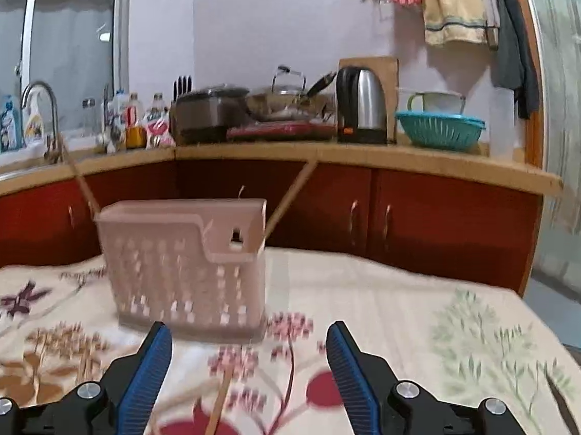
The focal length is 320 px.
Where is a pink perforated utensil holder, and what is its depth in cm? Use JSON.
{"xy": [185, 264], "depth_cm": 31.2}
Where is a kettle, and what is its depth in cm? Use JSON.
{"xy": [362, 106], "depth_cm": 75.2}
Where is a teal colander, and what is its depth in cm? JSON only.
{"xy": [428, 130], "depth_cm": 76.3}
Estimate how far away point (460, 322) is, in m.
0.339
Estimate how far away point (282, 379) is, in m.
0.287
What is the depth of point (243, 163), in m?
0.885
